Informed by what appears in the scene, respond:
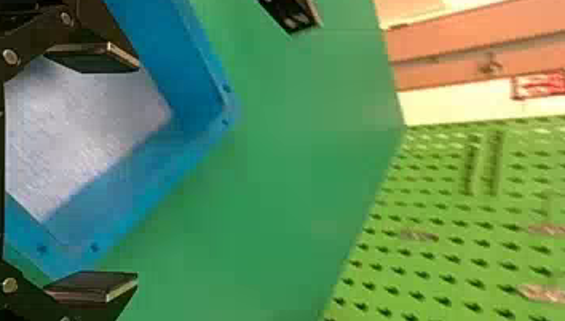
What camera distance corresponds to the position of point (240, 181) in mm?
525

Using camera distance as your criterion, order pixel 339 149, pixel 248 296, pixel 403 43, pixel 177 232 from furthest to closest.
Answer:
1. pixel 403 43
2. pixel 339 149
3. pixel 248 296
4. pixel 177 232

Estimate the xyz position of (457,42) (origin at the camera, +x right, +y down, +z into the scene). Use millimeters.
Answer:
(831, -562, 1621)

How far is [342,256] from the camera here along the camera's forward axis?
0.77m

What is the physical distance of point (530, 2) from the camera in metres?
1.38

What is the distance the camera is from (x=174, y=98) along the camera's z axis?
401 millimetres

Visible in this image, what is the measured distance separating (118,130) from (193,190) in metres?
0.13

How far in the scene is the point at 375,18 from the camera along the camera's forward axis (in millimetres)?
939

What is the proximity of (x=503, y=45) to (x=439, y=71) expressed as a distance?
0.948ft

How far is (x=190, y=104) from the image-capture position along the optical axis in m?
0.40

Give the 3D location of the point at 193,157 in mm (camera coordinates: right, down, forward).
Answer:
(-85, -3, 337)

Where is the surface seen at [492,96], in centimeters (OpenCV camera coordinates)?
(81.9, -24.9, 131.8)

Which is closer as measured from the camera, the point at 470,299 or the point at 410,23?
the point at 470,299

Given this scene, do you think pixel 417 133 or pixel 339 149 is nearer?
pixel 339 149

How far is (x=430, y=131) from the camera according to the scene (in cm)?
107.2

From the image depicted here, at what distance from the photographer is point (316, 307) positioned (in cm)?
68.5

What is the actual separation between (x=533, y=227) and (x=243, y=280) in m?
0.58

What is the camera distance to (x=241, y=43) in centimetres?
53.1

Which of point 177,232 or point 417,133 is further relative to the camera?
point 417,133

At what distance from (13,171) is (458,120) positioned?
3.744 feet

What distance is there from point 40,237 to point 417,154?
961 millimetres

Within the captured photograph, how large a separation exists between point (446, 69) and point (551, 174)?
101.3 cm

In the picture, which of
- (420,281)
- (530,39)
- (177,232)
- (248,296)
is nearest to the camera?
(177,232)
